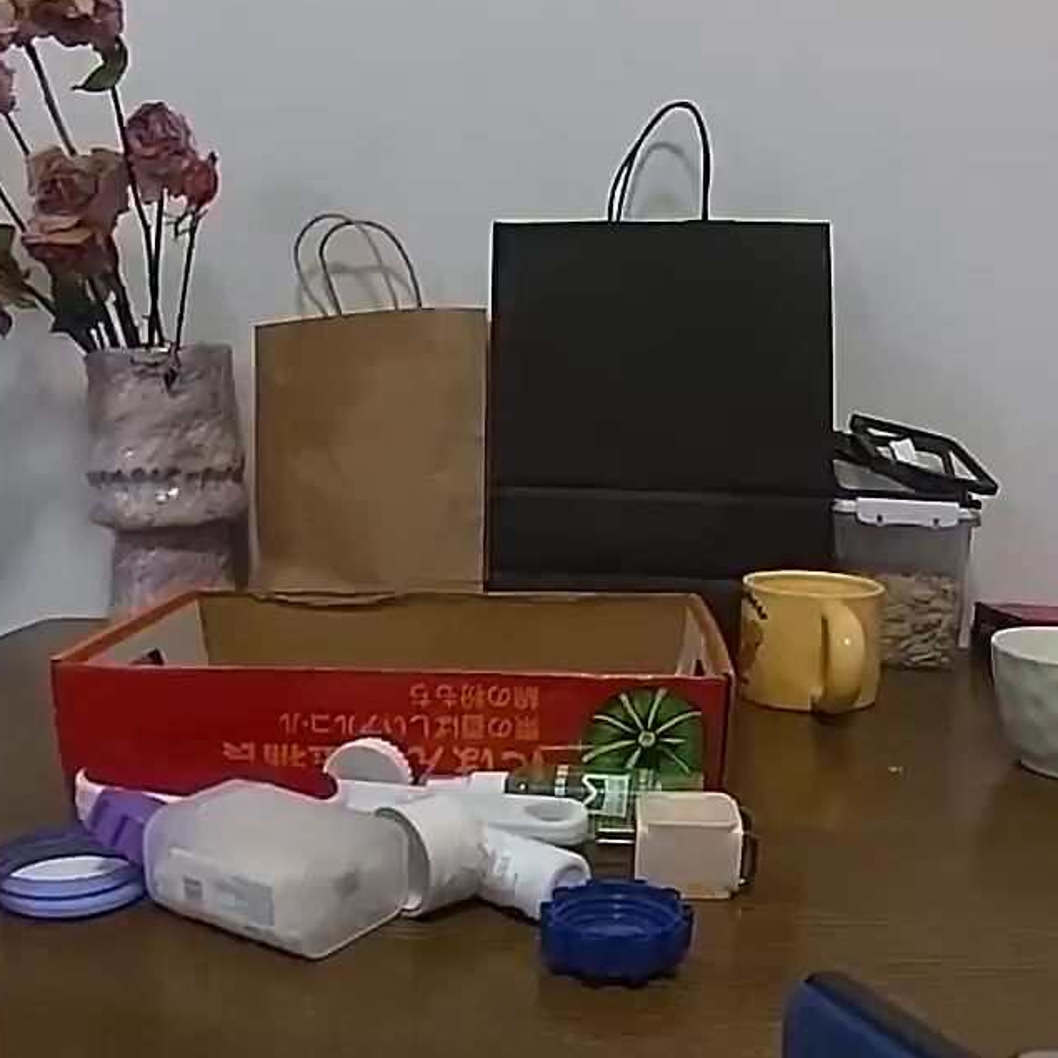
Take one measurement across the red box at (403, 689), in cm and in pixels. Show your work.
Real span ≈ 33.3 cm
Opposite edges: (52, 693), (730, 687)
Apparent span = √((730 - 52)² + (693 - 687)²) = 678 px
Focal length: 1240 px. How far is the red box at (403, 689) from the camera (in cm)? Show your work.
Depth = focal length · real span / apparent span = 1240 · 33.3 / 678 = 60.9 cm
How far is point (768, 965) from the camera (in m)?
0.430
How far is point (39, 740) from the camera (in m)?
0.732
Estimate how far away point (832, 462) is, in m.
0.859
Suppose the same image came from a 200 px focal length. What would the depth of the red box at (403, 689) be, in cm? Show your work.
Depth = focal length · real span / apparent span = 200 · 33.3 / 678 = 9.8 cm
